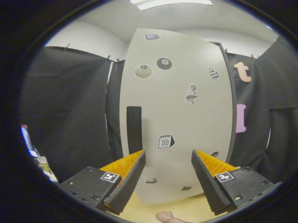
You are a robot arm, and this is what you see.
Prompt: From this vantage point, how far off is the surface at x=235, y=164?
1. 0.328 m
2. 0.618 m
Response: 2

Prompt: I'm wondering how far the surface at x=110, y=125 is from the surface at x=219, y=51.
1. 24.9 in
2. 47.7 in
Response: 2

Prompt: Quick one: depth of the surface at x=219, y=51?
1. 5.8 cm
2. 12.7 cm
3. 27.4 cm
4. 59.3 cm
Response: 3

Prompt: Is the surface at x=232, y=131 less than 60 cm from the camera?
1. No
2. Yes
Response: 2

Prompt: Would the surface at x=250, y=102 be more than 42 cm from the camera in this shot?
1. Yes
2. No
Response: 1

